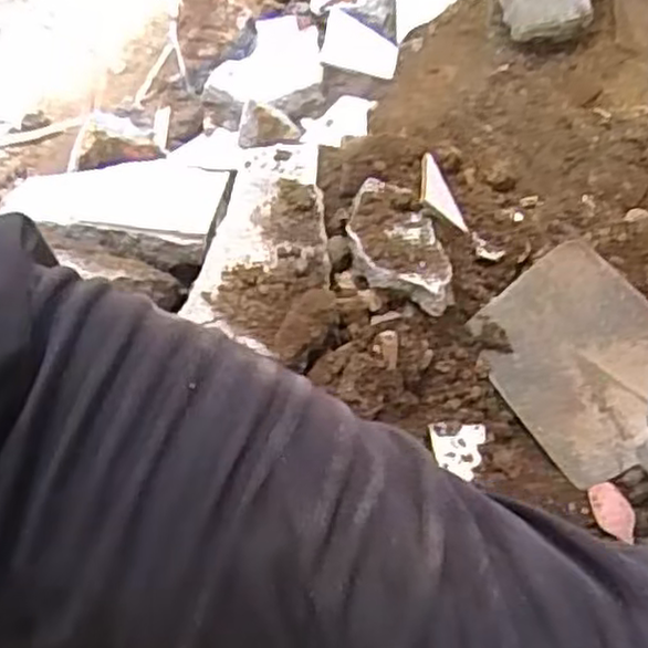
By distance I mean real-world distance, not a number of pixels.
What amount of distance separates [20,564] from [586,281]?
0.693 metres

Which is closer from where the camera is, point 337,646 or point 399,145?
point 337,646

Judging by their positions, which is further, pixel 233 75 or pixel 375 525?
pixel 233 75

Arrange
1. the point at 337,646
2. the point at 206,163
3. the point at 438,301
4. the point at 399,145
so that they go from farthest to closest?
the point at 206,163, the point at 399,145, the point at 438,301, the point at 337,646

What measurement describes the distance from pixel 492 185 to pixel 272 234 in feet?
0.931

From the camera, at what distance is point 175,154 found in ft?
3.134

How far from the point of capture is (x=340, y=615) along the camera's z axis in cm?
17.6

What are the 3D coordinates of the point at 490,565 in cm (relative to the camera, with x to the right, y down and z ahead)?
(3.7, 5.4, 17.5)

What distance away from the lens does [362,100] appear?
94.6 cm

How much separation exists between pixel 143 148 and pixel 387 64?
318 millimetres

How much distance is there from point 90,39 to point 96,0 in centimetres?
5.4

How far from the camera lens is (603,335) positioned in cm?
77.5

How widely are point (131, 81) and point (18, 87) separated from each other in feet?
0.527

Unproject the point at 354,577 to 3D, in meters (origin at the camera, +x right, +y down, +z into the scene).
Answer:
(0.007, 0.057, 0.175)

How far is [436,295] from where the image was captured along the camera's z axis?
72.1 cm

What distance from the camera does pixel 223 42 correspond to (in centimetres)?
97.7

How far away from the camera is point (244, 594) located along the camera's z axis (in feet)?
0.598

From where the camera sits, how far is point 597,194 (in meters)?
0.923

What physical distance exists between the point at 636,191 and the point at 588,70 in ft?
0.676

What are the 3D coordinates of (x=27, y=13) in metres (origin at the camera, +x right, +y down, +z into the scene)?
(-0.406, -0.423, 1.094)

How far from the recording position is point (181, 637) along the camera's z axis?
19.1cm

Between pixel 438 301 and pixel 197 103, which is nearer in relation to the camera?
pixel 438 301

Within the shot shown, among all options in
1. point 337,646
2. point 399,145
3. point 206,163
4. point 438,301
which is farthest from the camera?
point 206,163
